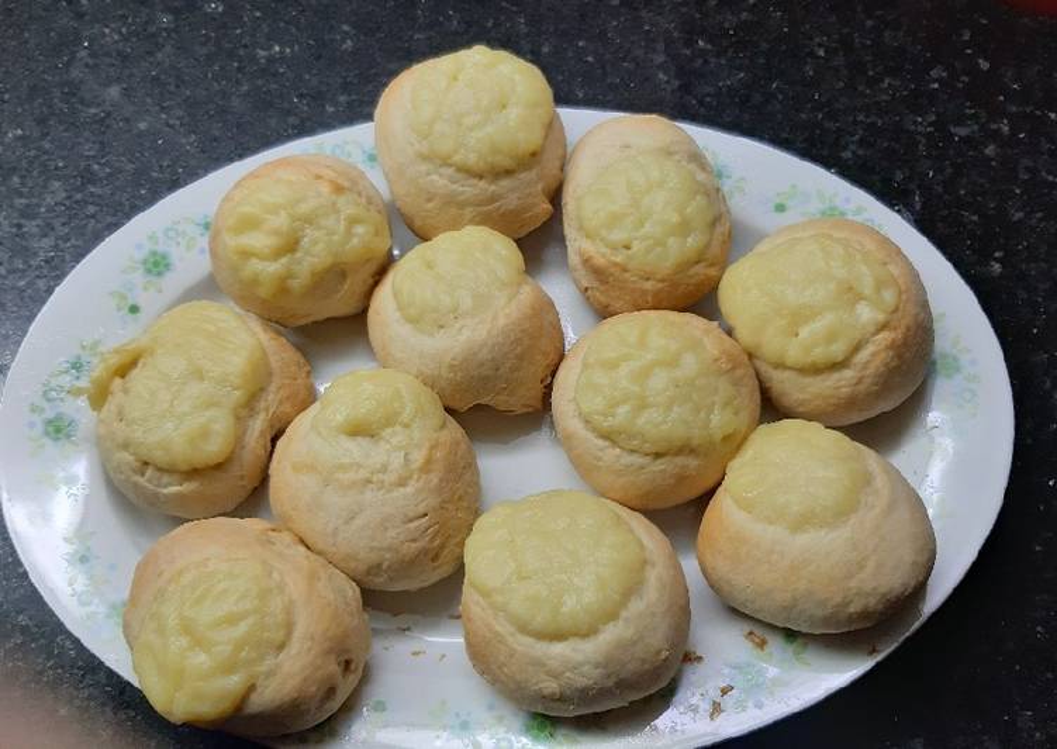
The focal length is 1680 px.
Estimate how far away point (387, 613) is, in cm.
53.6
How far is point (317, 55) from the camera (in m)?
0.691
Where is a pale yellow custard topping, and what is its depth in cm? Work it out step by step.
Position in the image: (185, 386)
Endpoints: (130, 452), (241, 316)
Span in pixels = sqrt((241 - 130)^2 + (452 - 316)^2) = 176 px
Actual span ≈ 5.6 cm
Distance from the camera = focal length * actual span / span in pixels = 1680 * 5.6 / 176 = 53.5 cm
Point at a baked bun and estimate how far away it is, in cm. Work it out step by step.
Position in the image: (242, 628)
Endpoints: (130, 592), (361, 670)
Span in pixels = sqrt((361 - 130)^2 + (670 - 592)^2) = 244 px
Actual span ≈ 7.1 cm
Distance from the camera = focal length * actual span / span in pixels = 1680 * 7.1 / 244 = 48.9 cm
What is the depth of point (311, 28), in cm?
69.7
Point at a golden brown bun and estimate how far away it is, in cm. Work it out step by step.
Position in the image: (313, 622)
Endpoints: (175, 530), (349, 693)
Span in pixels = sqrt((349 - 175)^2 + (693 - 530)^2) = 238 px
Actual span ≈ 7.1 cm
Distance from the camera = focal length * actual span / span in pixels = 1680 * 7.1 / 238 = 50.1 cm
